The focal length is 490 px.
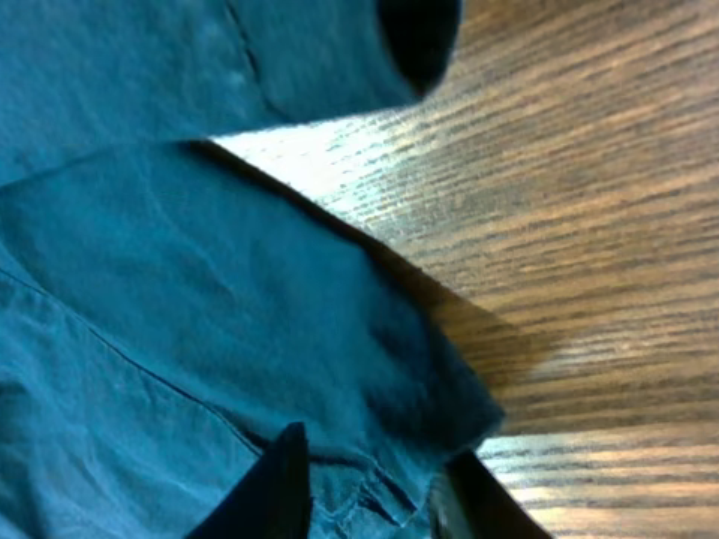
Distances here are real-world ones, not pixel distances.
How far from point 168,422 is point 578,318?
0.342 feet

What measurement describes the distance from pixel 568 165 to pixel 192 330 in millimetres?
87

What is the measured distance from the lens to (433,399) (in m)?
0.092

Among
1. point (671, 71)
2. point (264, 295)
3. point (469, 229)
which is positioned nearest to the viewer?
point (671, 71)

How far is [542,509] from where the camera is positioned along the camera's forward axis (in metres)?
0.098

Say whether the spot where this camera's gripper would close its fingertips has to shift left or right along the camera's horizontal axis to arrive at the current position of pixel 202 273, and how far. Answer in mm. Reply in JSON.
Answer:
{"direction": "left", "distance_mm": 37}

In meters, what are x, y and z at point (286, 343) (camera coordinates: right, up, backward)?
(-0.015, -0.016, -0.103)

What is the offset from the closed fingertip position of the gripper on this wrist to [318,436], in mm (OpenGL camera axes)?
(-12, -2, -12)

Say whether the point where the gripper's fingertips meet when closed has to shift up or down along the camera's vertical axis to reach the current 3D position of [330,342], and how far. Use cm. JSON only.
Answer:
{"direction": "up", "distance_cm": 2.0}

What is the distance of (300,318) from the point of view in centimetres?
10.0

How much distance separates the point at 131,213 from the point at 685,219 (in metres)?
0.104

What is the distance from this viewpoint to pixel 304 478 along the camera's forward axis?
8.8 centimetres

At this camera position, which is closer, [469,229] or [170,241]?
[469,229]

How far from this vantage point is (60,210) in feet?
0.382

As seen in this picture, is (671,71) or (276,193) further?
(276,193)

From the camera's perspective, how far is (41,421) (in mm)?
158

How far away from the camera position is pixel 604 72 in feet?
0.205

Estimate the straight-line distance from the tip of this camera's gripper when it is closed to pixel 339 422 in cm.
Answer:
1.1

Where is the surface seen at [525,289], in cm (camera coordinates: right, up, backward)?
(2.8, -0.3, -8.0)

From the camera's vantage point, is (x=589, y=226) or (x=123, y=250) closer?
(x=589, y=226)

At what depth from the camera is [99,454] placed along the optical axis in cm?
14.8

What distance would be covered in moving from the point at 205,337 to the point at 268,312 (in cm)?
2.0

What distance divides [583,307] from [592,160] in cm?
2.4

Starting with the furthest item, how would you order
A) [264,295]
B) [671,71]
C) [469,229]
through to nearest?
[264,295] > [469,229] > [671,71]

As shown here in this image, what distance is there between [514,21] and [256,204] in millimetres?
56

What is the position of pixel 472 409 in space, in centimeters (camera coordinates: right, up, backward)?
(2.1, -2.6, -9.1)

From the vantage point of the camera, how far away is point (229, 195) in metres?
0.097
